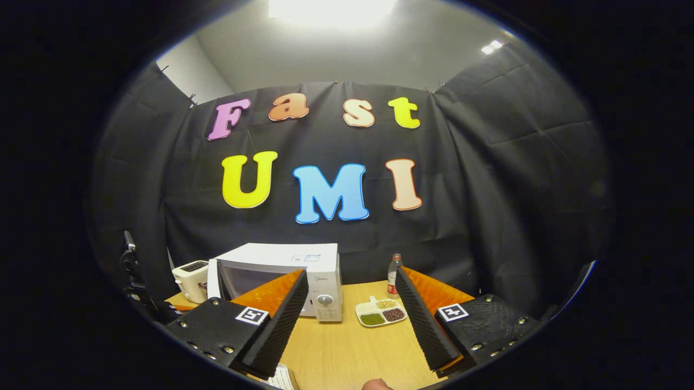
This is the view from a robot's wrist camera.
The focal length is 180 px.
Prompt: What's the depth of the surface at (214, 179) in this frame? Answer in a sentence.
Response: I'd estimate 69.7 cm.

Prompt: How far is the surface at (302, 222) from me, looking through this camera? Answer in a sentence.
Response: Its depth is about 74.9 cm.

Prompt: What's the z-distance of the surface at (411, 258) from the camera? Tell me briefly.
Response: Close to 79.4 cm.

Prompt: is the surface at (216, 216) further away than 40 cm from cam
Response: yes

Prompt: Between the surface at (256, 312) and the surface at (492, 250), how much farther out is the latter? Answer in a sentence.
Response: The surface at (492, 250) is 52.9 cm farther back.

Prompt: dist the surface at (214, 179) to the surface at (351, 67)? Tell me briefly.
Response: Roughly 180.2 cm in a straight line.

Prompt: What's the camera's distance to the surface at (351, 67)? Answer in a sentence.
Response: The camera is 137.4 cm from the surface at (351, 67).

